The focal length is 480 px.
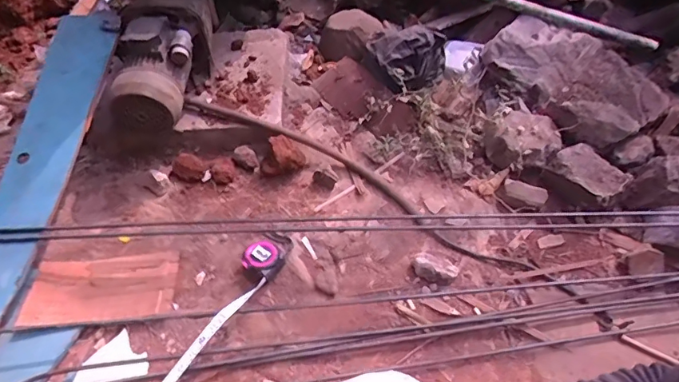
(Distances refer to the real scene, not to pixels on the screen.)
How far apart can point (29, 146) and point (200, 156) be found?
1.016ft

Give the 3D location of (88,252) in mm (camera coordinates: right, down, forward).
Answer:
(-486, 118, 934)

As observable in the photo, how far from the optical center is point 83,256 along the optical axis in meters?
0.93

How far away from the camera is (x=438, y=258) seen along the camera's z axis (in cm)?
87.7

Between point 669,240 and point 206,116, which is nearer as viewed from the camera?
point 669,240

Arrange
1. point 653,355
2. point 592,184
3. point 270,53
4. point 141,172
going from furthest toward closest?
point 270,53
point 141,172
point 592,184
point 653,355

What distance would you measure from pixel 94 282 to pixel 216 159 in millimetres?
329

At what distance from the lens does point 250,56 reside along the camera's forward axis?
3.796 ft

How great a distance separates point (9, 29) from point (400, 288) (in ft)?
4.12

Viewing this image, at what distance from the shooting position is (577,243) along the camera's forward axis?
902 mm

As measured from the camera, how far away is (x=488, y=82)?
108.7 centimetres

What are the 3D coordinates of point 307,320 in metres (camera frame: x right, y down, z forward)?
(-0.056, 0.223, 0.829)

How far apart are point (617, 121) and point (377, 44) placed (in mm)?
516

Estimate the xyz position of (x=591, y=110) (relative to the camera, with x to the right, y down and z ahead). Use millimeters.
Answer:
(512, -163, 981)

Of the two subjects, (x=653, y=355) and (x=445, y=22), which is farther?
(x=445, y=22)

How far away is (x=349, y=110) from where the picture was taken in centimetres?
109.9

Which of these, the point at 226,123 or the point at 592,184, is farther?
the point at 226,123

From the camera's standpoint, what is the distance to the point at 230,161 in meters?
1.01

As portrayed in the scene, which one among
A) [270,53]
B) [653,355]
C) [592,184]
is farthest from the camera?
[270,53]

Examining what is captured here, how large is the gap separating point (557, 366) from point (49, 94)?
3.434 ft

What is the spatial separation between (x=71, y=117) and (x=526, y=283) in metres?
0.91

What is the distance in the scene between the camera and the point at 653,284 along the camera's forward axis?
819 mm

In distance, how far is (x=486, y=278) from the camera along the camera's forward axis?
0.88m
